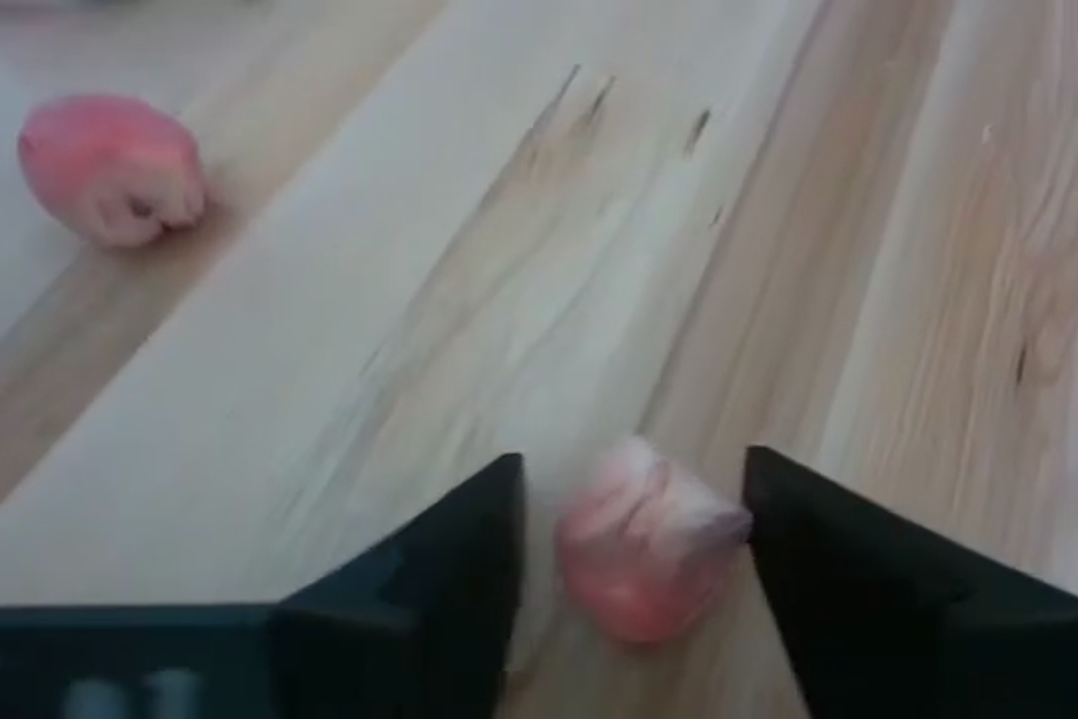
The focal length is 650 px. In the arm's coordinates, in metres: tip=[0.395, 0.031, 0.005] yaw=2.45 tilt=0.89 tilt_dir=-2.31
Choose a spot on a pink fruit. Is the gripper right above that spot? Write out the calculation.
Pink fruit: pixel (637, 538)
Where the gripper would land: (631, 479)
Error right in the picture ≈ -0.001 m
Error up in the picture ≈ -0.013 m
Picture right, in the arm's axes = (cos(yaw), sin(yaw)) = (cos(2.45), sin(2.45)) = (-0.770, 0.638)
Picture up, in the arm's axes = (-sin(yaw), cos(yaw)) = (-0.638, -0.770)
Move = error right × picture right + error up × picture up = -0.001 × (-0.770, 0.638) + (-0.013) × (-0.638, -0.770) = (0.009, 0.009) m
New position = tip + move = (0.395, 0.031) + (0.009, 0.009) = (0.404, 0.040) m
Length of the move = √(0.009² + 0.009²) = 0.013 m
Lined up (within 0.02 m)? 0.013 < 0.02, so yes
